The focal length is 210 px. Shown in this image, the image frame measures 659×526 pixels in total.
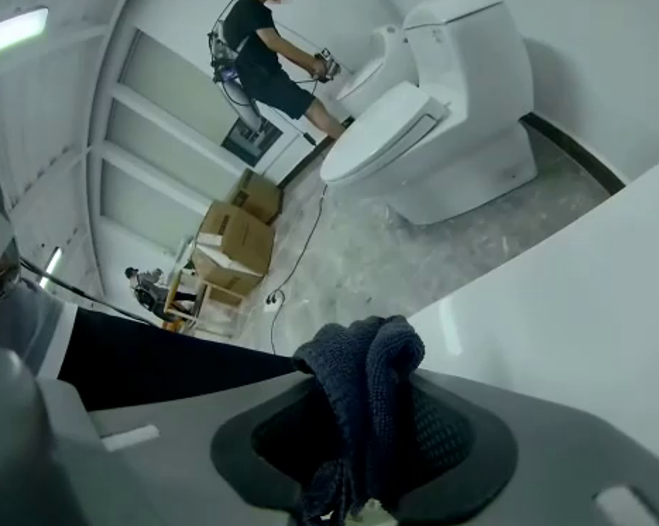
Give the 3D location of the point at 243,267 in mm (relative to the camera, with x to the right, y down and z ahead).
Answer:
(-699, 35, 1708)

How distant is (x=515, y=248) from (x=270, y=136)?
8.932ft

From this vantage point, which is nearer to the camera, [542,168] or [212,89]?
[542,168]

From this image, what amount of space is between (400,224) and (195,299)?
180.4cm

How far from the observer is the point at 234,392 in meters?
0.069

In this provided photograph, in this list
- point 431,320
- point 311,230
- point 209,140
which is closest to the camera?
point 431,320

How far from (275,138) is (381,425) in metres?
2.875

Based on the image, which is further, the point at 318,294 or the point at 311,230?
the point at 311,230

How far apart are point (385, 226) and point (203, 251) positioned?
1394mm

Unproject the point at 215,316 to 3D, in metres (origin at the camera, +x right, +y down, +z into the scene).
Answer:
(-1.374, 0.631, 2.425)

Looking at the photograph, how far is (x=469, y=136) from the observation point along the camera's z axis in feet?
1.482

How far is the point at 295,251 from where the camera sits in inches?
64.31

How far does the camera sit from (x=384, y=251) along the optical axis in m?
0.990

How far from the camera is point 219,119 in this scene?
221.1 cm

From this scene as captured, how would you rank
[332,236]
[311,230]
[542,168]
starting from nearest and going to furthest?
[542,168] → [332,236] → [311,230]

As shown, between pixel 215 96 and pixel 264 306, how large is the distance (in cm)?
244.1

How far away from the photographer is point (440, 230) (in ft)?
2.622

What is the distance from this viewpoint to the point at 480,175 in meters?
0.592

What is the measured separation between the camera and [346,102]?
1239 millimetres

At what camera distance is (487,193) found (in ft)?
2.108

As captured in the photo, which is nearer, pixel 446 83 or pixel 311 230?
pixel 446 83

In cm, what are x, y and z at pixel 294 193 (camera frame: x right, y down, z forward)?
(-39.4, -74.6, 226.9)

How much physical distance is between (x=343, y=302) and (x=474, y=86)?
982 millimetres
